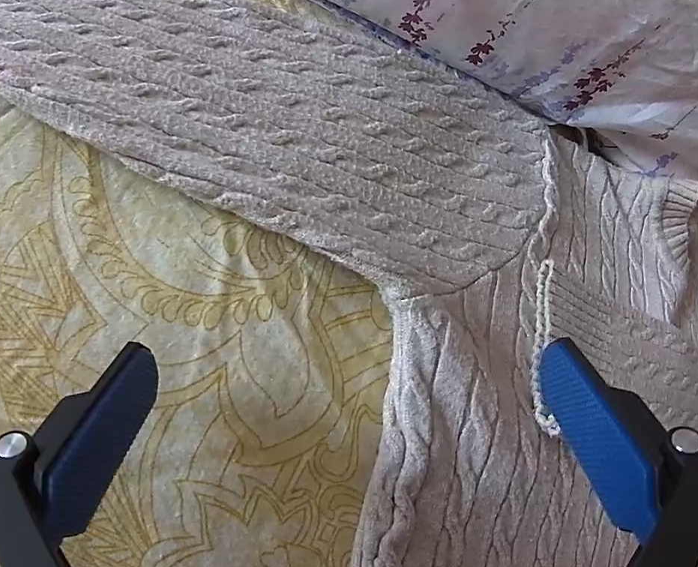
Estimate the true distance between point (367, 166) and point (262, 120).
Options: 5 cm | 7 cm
5 cm
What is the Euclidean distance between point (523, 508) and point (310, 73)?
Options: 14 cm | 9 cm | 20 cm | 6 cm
20 cm
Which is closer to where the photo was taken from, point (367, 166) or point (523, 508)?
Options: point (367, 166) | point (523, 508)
point (523, 508)
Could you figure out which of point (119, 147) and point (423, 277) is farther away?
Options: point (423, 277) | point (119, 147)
point (423, 277)
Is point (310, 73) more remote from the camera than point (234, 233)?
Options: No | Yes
Yes
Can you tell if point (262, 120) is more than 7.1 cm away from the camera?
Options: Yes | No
Yes
